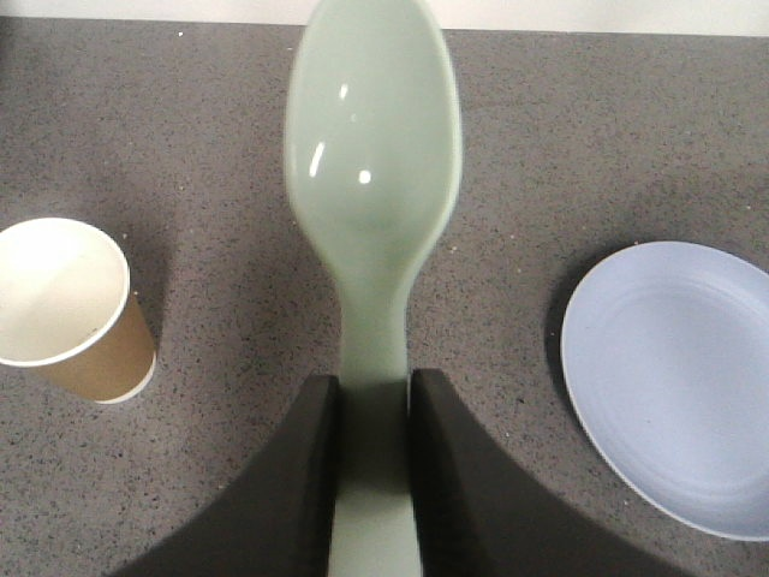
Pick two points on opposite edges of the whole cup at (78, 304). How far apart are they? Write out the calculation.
True span ≈ 10.9 cm
Endpoints: (78, 221), (78, 394)
Span in pixels = 394 - 221 = 173 px
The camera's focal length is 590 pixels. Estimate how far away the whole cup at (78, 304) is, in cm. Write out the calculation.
Depth = focal length · true span / span in pixels = 590 · 10.9 / 173 = 37.2 cm
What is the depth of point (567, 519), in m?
0.07
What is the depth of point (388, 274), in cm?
13.2
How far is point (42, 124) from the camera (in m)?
0.54
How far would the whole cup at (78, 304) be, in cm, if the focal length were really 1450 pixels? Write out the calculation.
Depth = focal length · true span / span in pixels = 1450 · 10.9 / 173 = 91.4 cm
